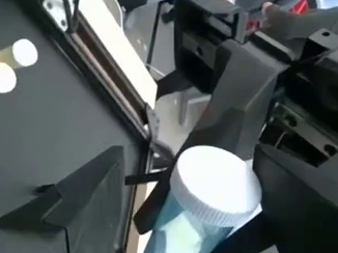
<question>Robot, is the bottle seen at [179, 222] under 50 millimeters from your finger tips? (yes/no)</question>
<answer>yes</answer>
